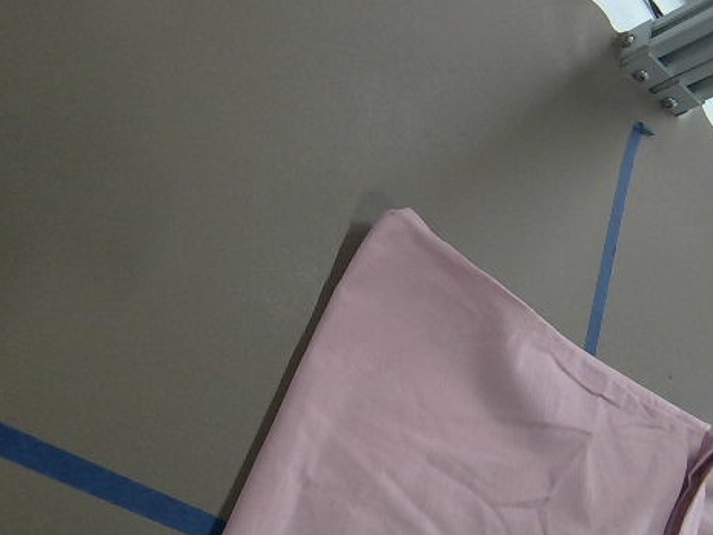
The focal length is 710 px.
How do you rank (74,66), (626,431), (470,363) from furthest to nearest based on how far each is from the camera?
(626,431)
(470,363)
(74,66)

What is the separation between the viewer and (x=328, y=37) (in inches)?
14.37

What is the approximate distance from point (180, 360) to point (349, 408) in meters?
0.081

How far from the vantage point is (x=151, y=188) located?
0.296 m

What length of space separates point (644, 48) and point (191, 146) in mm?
330

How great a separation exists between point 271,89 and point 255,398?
14.5 centimetres

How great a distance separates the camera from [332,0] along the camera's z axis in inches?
14.63

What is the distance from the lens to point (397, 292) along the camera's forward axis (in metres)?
0.353

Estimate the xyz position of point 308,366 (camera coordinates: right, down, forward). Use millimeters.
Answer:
(-21, 44, 318)

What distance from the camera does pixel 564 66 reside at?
1.531 ft

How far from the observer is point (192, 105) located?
1.034 feet

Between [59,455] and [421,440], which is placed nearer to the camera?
[59,455]

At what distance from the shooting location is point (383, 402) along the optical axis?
1.102 feet

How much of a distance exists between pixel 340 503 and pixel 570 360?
0.553 feet

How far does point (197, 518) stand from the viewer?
10.98 inches

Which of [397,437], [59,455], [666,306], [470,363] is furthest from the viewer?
[666,306]

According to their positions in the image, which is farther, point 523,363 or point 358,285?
point 523,363

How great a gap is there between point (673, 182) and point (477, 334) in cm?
22.9

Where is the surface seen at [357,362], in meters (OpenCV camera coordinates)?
(0.000, 0.044, 0.332)

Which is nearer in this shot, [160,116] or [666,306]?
[160,116]

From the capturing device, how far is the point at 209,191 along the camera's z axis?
31.0 cm

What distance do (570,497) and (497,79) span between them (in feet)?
0.794

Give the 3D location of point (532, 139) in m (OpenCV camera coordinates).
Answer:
(0.107, -0.078, 0.434)
